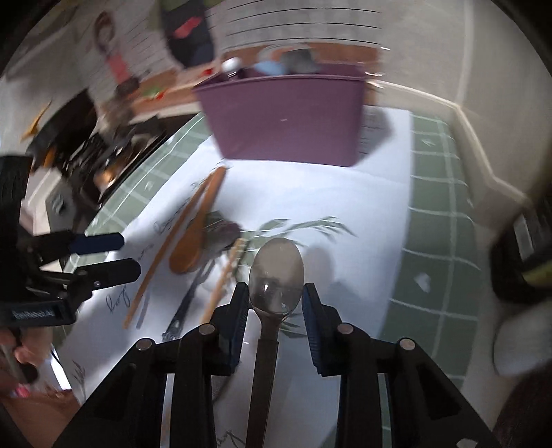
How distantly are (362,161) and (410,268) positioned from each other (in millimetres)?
135

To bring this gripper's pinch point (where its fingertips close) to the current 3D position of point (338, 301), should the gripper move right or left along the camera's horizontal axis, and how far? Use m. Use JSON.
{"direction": "right", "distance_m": 0.046}

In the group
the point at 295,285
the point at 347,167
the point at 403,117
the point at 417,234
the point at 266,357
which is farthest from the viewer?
the point at 403,117

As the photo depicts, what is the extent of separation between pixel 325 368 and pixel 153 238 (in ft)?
0.72

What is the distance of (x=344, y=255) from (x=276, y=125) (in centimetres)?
14.5

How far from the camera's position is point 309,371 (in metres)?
0.12

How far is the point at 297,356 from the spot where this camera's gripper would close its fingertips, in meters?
0.05

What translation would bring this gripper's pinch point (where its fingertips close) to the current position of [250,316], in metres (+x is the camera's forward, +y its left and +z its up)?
(0.025, 0.020, -0.026)

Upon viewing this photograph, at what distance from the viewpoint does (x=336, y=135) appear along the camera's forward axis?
19.0cm

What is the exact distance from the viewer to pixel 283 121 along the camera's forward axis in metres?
0.19

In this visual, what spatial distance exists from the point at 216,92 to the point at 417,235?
24.0 centimetres

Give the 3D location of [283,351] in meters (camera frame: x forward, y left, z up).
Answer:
(0.134, -0.006, -0.083)

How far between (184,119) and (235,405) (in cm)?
48.7

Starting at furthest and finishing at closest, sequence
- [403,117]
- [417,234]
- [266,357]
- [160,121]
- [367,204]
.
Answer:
[160,121] > [403,117] > [367,204] > [417,234] > [266,357]

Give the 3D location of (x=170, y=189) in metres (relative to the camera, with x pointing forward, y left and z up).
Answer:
(0.255, 0.139, 0.059)

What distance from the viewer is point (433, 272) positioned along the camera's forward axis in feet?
0.45

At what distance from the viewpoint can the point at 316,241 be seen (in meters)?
0.18

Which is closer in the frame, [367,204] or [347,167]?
[367,204]

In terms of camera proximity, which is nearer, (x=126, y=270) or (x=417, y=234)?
(x=126, y=270)

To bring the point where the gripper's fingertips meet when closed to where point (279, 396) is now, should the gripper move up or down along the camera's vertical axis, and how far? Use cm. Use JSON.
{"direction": "down", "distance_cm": 7.6}

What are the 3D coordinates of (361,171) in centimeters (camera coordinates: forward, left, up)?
(21.3, -9.4, 6.9)

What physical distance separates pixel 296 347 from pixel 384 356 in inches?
3.22

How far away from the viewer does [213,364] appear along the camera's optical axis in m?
0.07

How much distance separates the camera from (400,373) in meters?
0.05

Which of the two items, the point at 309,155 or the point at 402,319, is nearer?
the point at 402,319

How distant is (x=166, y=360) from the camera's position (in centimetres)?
6.3

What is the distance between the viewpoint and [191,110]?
1.374 ft
